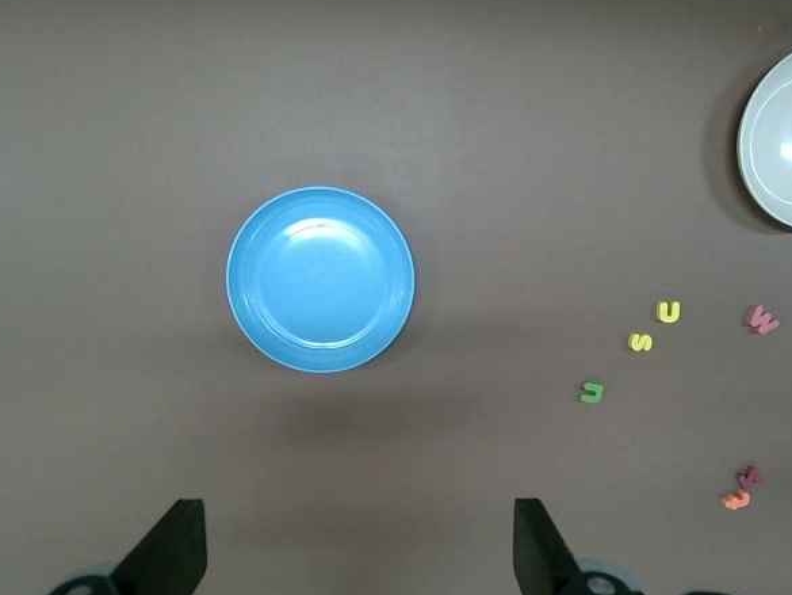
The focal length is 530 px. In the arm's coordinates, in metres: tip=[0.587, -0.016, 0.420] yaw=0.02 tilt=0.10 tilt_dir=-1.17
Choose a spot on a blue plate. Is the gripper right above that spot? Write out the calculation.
Blue plate: pixel (318, 263)
Going straight down, the gripper lands at: (370, 299)
Error right in the image ≈ -0.055 m
Error up in the image ≈ 0.040 m
Image right, in the arm's axes = (cos(yaw), sin(yaw)) = (cos(0.02), sin(0.02)) = (1.000, 0.020)
Image up, in the arm's axes = (-sin(yaw), cos(yaw)) = (-0.020, 1.000)
Move = error right · image right + error up · image up = -0.055 · (1.000, 0.020) + 0.040 · (-0.020, 1.000) = (-0.056, 0.039) m
Target = tip + move = (0.587, -0.016) + (-0.056, 0.039) = (0.531, 0.023) m
Distance to move = √((-0.056)² + 0.039²) = 0.068 m
Lined up (within 0.02 m)? 0.068 ≥ 0.02, so no
